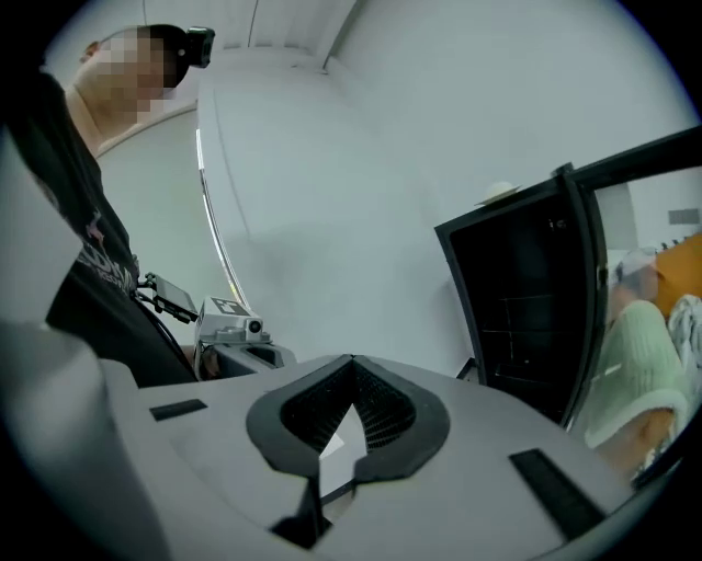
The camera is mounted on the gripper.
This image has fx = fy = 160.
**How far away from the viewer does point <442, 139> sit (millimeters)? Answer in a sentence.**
Point <442, 139> is at a depth of 673 mm.

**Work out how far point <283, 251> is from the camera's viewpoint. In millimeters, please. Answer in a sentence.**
Point <283, 251> has a depth from the camera of 597 mm.

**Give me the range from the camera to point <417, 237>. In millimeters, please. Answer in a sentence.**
The z-distance from the camera to point <417, 237> is 870 mm.

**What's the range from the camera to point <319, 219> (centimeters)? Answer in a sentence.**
From the lens, point <319, 219> is about 66.8 cm away.

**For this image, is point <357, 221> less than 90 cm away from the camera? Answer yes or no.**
Yes.

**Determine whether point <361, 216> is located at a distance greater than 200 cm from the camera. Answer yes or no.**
No.

